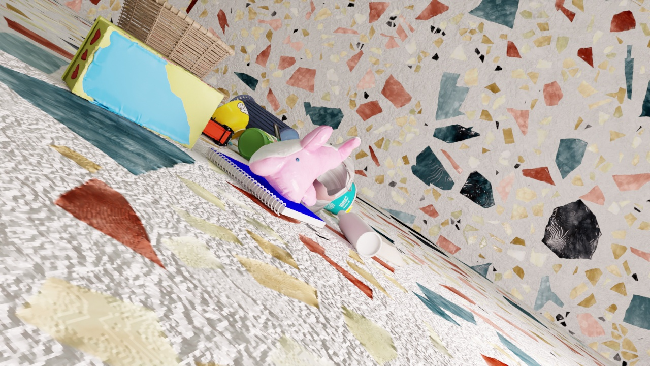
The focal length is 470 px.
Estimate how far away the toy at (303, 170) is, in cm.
87.8
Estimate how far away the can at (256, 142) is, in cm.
123.9
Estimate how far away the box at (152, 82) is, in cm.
77.1
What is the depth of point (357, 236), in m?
0.95
